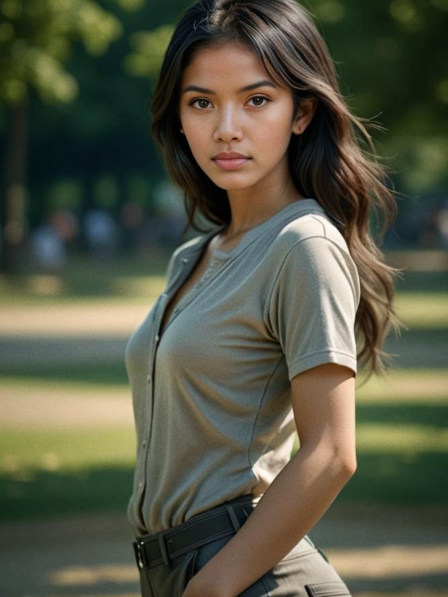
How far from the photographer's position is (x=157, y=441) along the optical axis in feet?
7.92

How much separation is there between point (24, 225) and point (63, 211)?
2300mm

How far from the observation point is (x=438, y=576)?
232 inches

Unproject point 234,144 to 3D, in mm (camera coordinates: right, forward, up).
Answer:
(24, 2423, 341)

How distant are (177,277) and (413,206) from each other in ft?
213

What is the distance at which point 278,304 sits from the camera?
2229 millimetres

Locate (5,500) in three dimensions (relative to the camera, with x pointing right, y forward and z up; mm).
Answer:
(-1512, 7606, -1398)

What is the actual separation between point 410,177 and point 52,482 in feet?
231

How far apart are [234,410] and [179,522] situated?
27cm

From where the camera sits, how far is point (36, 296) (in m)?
25.2

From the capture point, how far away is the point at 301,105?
2480 millimetres

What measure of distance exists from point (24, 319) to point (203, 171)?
1776 cm

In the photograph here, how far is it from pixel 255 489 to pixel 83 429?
780cm

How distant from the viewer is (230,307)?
2.29m

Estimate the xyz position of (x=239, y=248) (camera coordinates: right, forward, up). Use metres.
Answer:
(0.03, 2.41, 0.11)

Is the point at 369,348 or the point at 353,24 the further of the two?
the point at 353,24

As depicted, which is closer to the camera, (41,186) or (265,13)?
(265,13)

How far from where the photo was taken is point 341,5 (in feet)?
107

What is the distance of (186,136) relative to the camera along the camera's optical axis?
254 centimetres

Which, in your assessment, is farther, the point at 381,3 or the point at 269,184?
the point at 381,3

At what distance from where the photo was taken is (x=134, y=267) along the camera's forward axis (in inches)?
1533

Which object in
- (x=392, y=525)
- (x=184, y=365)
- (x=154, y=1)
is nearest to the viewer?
(x=184, y=365)

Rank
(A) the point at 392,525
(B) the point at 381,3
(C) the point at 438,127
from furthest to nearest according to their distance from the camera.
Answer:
(C) the point at 438,127
(B) the point at 381,3
(A) the point at 392,525
